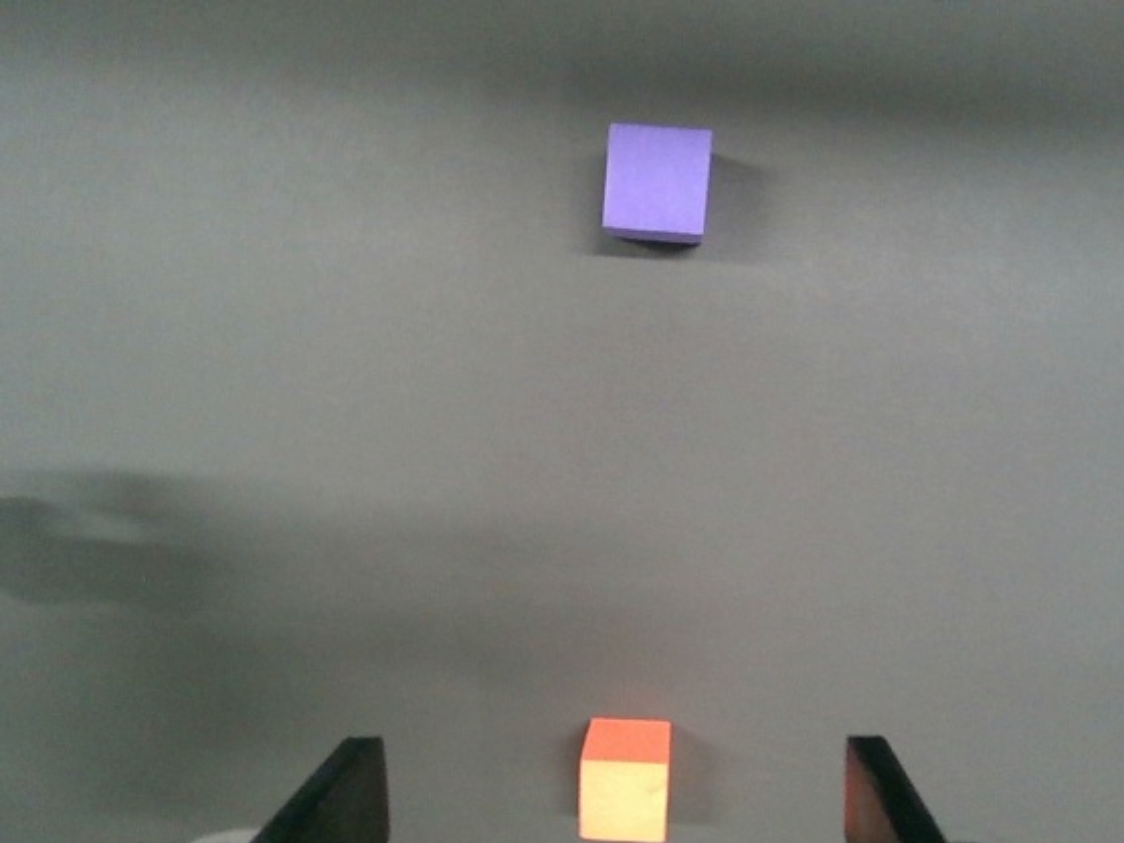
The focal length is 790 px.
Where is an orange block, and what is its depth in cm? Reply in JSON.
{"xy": [623, 781], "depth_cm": 54.1}
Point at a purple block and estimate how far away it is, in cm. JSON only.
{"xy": [658, 180], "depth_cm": 46.8}
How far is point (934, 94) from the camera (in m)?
0.504
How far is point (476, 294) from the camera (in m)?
0.540
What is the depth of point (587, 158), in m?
0.520
